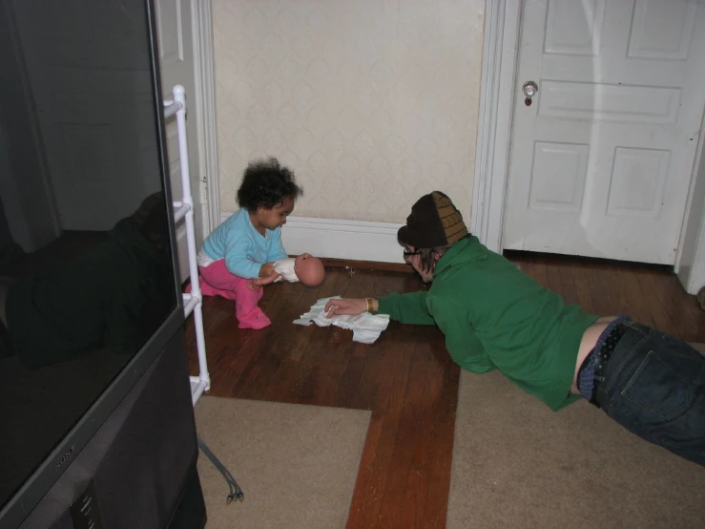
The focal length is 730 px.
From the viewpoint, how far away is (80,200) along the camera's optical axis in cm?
115

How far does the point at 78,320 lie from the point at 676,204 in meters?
2.96

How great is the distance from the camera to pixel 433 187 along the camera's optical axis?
11.1 ft

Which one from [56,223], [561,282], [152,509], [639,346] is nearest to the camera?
[56,223]

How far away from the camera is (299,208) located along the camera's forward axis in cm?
352

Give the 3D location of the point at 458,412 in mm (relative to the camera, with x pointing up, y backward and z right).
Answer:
(-481, -2354, 343)

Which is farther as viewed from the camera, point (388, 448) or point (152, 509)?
point (388, 448)

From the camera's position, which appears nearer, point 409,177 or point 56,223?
point 56,223

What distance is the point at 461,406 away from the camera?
2389mm

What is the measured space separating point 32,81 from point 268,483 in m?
1.35

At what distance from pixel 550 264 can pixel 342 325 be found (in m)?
1.23

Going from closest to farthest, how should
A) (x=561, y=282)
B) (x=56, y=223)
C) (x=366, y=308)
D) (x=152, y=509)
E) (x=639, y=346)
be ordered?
(x=56, y=223) < (x=152, y=509) < (x=639, y=346) < (x=366, y=308) < (x=561, y=282)

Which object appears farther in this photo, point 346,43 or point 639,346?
point 346,43

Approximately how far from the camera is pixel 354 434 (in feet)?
7.32

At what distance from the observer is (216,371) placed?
8.40 ft

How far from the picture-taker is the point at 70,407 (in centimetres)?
114

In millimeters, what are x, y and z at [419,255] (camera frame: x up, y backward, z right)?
(30, -2430, 224)

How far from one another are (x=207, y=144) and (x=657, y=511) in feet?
7.84

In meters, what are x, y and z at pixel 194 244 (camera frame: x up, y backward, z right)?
(0.06, -2.22, -0.49)

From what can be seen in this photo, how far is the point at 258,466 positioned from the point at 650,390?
1094mm

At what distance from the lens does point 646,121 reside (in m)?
3.25

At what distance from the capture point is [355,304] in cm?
280

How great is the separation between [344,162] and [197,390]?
1435 mm
